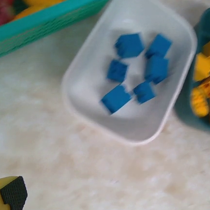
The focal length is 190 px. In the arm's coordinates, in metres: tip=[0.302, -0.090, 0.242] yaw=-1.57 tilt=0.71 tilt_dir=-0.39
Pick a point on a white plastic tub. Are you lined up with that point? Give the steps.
White plastic tub: at (130, 18)
Where the gripper would land if it went straight down: (74, 164)
Offset right in the picture ≈ 0.089 m
Offset up in the picture ≈ 0.269 m
Picture right, in the arm's axes = (cos(yaw), sin(yaw)) = (cos(-1.57), sin(-1.57)) = (0.001, -1.000)
Picture up, in the arm's axes = (-sin(yaw), cos(yaw)) = (1.000, 0.001)
Move = offset right × picture right + offset up × picture up = 0.089 × (0.001, -1.000) + 0.269 × (1.000, 0.001) = (0.269, -0.089) m
Target = tip + move = (0.302, -0.090) + (0.269, -0.089) = (0.571, -0.179) m
Distance to move = √(0.269² + (-0.089)²) = 0.283 m
Lined up (within 0.02 m)? 0.283 ≥ 0.02, so no
